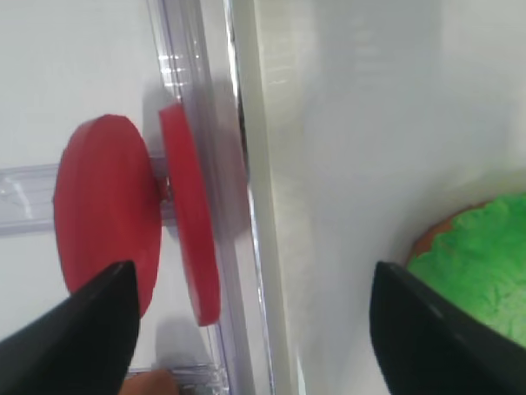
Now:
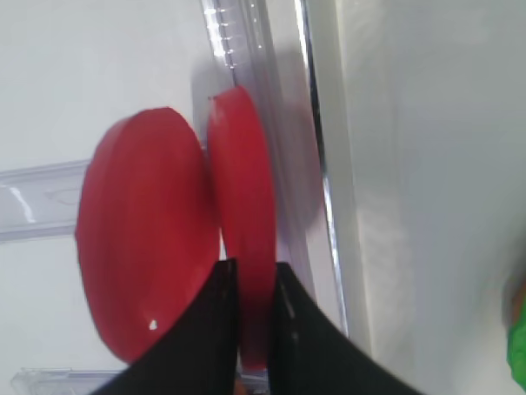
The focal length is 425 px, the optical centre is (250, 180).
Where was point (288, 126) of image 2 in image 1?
[221, 143]
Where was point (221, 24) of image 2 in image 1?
[170, 57]
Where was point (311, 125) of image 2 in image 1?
[240, 143]
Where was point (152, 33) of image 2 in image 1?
[112, 61]
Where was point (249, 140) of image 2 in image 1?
[189, 138]
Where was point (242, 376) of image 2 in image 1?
[173, 371]
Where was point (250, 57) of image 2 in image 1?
[193, 86]
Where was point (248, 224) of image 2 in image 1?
[186, 197]
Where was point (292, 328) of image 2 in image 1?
on the gripper
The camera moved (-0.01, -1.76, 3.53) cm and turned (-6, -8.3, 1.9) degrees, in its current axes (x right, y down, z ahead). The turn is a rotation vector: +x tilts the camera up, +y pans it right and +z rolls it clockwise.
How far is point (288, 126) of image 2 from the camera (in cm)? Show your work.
Same point in image 1: (221, 143)
Lens distortion: small
Without the rotation = (221, 143) rotated by (6, 8.3, -1.9) degrees = (281, 97)
Disparity in y = 97 - 126 = -29 px
Pixels from centre = 97 - 180 = -83 px
Depth = (focal length * move down - pixels from centre * move ahead) / disparity = (425 * (-1.76) - (-83) * 3.53) / (-29) = (-748 - (-292.99)) / (-29) = -455.01 / (-29) = 15.7 cm
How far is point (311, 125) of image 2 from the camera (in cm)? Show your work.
Same point in image 1: (240, 143)
Lens distortion: small
Without the rotation = (240, 143) rotated by (6, 8.3, -1.9) degrees = (300, 96)
Disparity in y = 96 - 125 = -29 px
Pixels from centre = 96 - 180 = -84 px
Depth = (focal length * move down - pixels from centre * move ahead) / disparity = (425 * (-1.76) - (-84) * 3.53) / (-29) = (-748 - (-296.52)) / (-29) = -451.48 / (-29) = 15.6 cm
